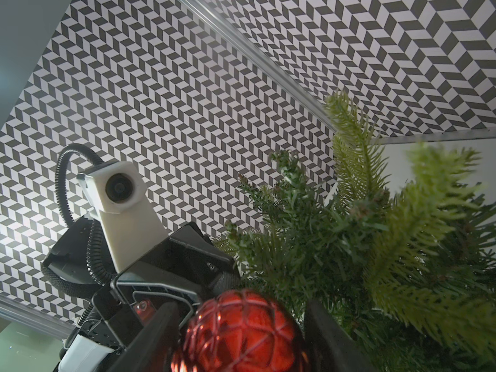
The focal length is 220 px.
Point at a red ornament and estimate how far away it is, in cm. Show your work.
Location: (243, 333)
Edges: (187, 330), (299, 330)
Apparent size = 299 − 187 = 112 px
Physical size ≈ 4.0 cm
Depth = focal length × physical size / apparent size = 220 × 4.0 / 112 = 7.9 cm
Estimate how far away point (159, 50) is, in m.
0.63
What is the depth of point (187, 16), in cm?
62.9
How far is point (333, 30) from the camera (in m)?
0.47
